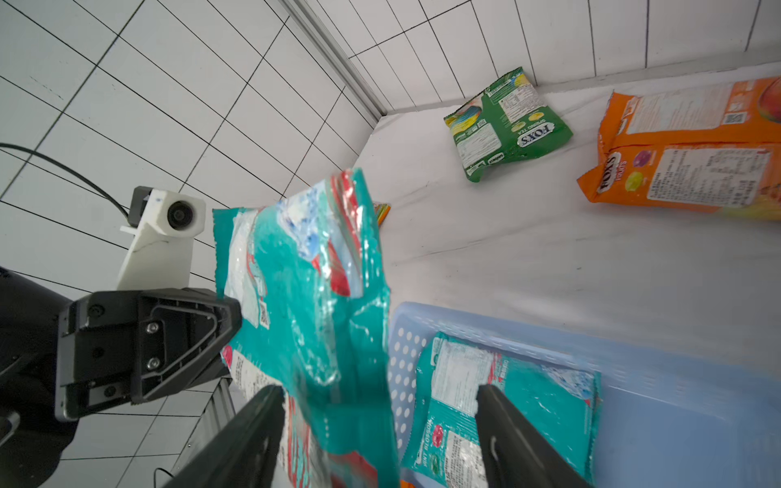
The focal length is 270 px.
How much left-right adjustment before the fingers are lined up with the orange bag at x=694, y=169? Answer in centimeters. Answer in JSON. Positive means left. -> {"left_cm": -26.8}
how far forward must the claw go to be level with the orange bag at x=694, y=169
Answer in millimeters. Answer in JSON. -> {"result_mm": 175}
